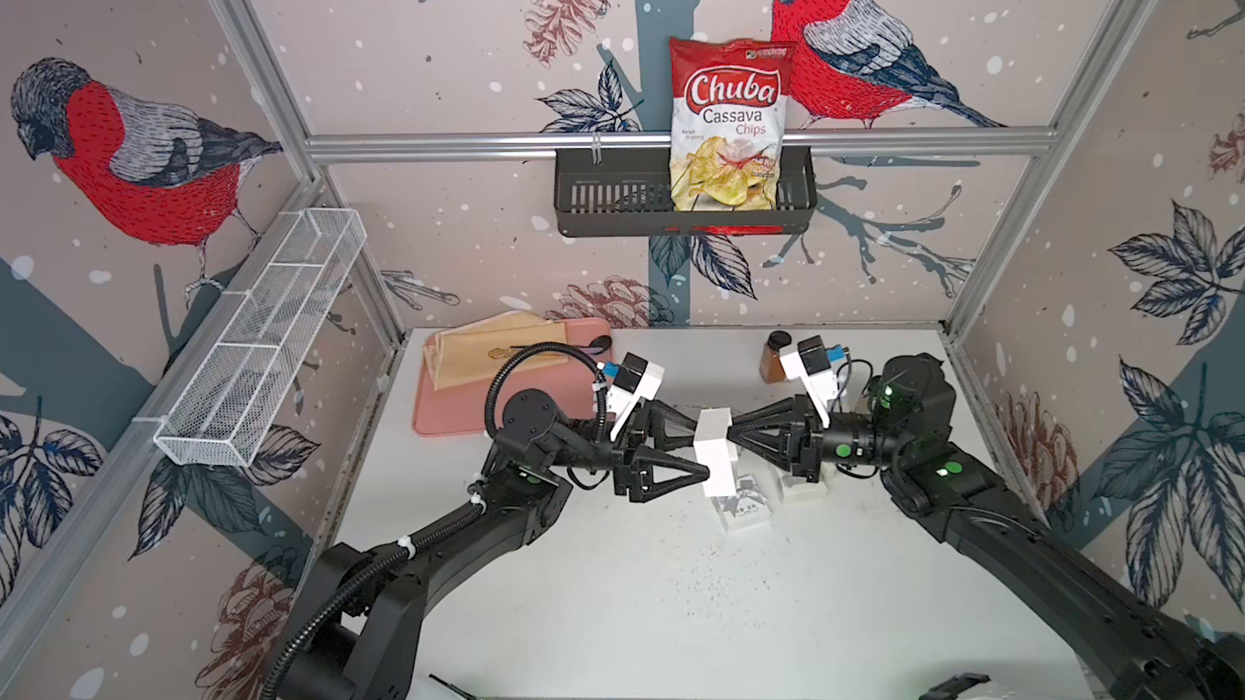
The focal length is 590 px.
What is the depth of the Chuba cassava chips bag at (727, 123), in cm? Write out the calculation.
Real span ≈ 16.7 cm
Edge pixels: (670, 123), (784, 123)
Span in pixels = 784 − 670 = 114 px
Depth = focal length × real span ÷ span in pixels = 590 × 16.7 ÷ 114 = 86.4 cm
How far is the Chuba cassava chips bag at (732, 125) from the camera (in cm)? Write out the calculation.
Real span ≈ 23.8 cm
Edge pixels: (732, 39), (732, 211)
Span in pixels = 211 − 39 = 172 px
Depth = focal length × real span ÷ span in pixels = 590 × 23.8 ÷ 172 = 81.6 cm
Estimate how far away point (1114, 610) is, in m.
0.448
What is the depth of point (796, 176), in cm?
94.4
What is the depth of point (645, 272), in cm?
117.2
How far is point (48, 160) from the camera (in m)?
0.564
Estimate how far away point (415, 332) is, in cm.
124.4
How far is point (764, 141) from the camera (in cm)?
86.6
